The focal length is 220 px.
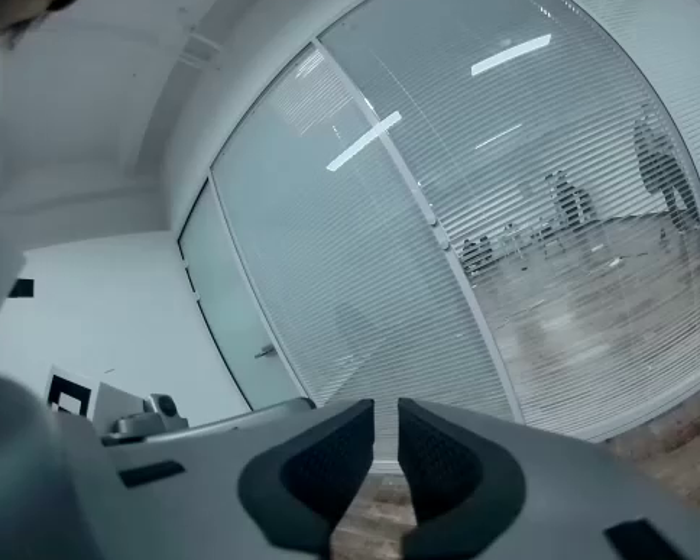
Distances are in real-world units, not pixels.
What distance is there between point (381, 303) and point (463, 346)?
39.0 centimetres

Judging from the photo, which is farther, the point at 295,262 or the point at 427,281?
the point at 295,262

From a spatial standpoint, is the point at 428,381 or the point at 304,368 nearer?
the point at 428,381

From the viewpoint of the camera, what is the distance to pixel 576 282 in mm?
511

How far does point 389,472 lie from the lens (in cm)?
106.8

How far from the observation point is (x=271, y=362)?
1445 mm

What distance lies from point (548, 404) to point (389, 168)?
1.176 m

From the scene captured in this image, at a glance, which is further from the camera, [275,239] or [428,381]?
[275,239]

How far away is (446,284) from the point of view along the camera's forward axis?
0.773 m

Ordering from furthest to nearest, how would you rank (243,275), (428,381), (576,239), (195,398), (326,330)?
1. (195,398)
2. (243,275)
3. (326,330)
4. (428,381)
5. (576,239)

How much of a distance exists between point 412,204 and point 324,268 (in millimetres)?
494

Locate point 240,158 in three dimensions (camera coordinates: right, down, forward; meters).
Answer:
(-0.697, -0.760, 1.250)

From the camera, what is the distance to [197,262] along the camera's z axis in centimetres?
178.6

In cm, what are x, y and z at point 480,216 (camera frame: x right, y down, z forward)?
(44.8, -23.1, 66.7)

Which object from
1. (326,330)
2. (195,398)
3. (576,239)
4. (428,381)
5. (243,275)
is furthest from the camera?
(195,398)

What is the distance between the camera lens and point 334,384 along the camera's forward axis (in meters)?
1.147

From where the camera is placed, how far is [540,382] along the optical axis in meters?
0.608

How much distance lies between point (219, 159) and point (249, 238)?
2.250 feet

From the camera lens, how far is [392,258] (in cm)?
86.9

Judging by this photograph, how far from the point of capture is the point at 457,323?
30.32 inches

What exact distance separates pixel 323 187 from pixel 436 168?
0.503 meters

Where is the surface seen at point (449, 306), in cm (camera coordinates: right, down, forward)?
(38.0, 9.8, 77.9)

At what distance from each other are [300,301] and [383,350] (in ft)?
1.677
